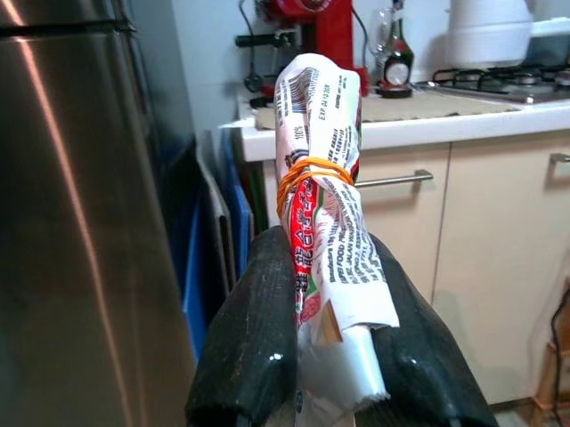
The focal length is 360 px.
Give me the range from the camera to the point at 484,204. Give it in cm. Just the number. 64.0
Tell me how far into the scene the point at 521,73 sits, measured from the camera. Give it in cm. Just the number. 82.0
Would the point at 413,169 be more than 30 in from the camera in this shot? Nope
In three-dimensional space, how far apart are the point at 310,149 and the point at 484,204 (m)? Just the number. 0.634
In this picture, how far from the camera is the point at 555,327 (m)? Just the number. 0.785
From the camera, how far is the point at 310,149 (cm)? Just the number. 10.6
